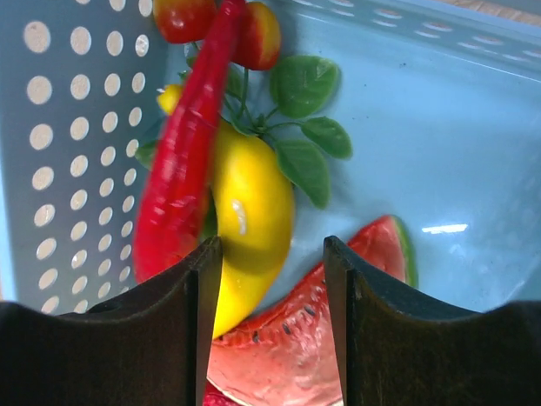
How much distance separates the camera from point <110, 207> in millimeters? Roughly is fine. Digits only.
157
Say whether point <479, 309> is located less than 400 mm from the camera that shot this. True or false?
True.
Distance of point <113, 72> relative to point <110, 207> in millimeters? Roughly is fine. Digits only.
60
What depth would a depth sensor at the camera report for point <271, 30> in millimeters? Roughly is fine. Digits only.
128
